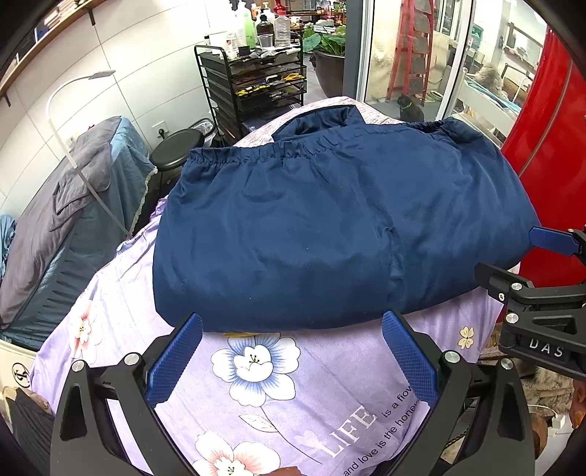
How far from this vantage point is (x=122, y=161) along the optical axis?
61.9 centimetres

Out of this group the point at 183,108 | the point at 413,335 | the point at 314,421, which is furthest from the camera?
the point at 183,108

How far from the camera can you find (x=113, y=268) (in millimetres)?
393

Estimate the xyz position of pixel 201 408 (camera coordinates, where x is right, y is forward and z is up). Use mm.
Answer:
(-145, 265, -262)

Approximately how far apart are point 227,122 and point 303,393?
1.110 meters

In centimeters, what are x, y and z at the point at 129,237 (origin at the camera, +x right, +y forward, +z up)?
(-70.8, 78.4, 3.1)

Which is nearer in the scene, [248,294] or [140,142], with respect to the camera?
[248,294]

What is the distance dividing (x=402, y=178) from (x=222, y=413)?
40.9 cm

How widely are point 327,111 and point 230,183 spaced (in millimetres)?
262

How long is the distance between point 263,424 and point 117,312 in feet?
1.167

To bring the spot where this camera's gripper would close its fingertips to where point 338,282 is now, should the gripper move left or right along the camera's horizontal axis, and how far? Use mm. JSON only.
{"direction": "right", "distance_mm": 42}

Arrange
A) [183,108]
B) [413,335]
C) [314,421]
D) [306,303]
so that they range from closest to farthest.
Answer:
[413,335] < [306,303] < [314,421] < [183,108]

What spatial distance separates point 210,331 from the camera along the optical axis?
0.250m

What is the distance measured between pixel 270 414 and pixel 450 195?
37.7 centimetres

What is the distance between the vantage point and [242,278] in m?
0.213

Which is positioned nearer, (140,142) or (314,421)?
(314,421)

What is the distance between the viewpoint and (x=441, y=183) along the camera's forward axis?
209mm

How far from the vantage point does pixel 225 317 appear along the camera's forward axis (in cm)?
22.3

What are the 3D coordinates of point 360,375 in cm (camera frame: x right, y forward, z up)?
(9.8, 27.1, -18.7)

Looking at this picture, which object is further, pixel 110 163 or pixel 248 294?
pixel 110 163

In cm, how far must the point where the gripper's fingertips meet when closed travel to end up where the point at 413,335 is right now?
7.3

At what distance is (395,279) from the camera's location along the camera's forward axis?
7.78 inches

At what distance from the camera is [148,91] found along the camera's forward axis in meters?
0.837

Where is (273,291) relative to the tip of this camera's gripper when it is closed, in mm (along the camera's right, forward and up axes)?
(-17, 77, -9)

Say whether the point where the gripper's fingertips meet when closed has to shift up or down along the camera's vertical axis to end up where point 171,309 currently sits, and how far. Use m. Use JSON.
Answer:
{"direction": "down", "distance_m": 0.046}

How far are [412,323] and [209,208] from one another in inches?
13.04

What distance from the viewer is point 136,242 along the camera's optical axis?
41.9 cm
